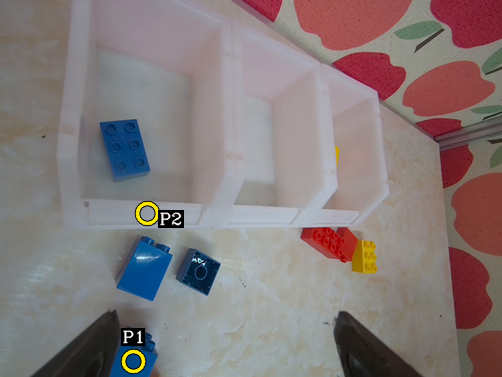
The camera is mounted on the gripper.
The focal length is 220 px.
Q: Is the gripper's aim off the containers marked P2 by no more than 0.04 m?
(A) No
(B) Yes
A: A
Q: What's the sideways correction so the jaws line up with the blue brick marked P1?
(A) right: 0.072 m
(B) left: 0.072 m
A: B
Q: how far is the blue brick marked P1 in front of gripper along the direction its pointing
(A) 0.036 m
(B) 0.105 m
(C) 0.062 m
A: A
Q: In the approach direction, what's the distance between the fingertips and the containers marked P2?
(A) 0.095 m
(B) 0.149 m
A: A
